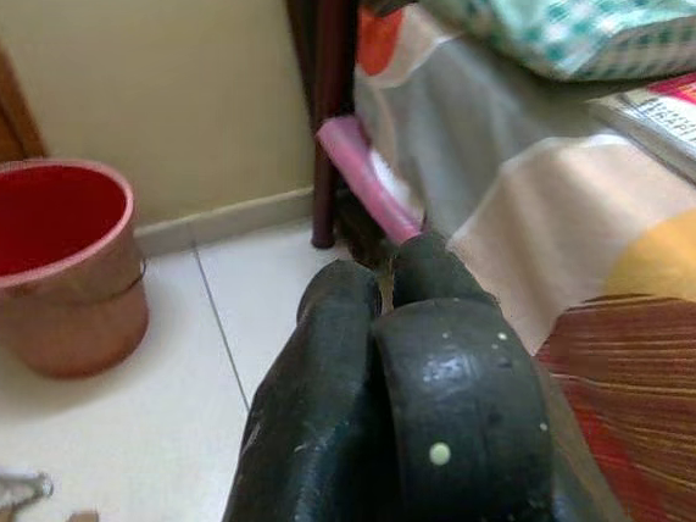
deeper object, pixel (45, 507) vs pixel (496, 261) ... pixel (45, 507)
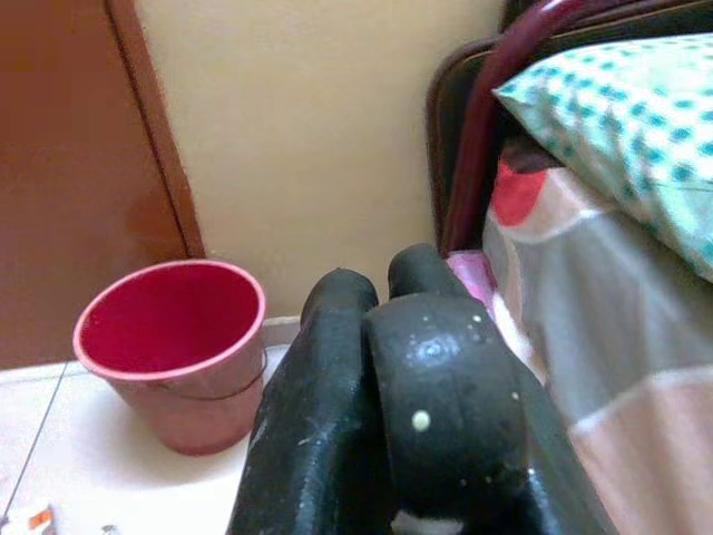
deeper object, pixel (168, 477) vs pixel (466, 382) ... pixel (168, 477)
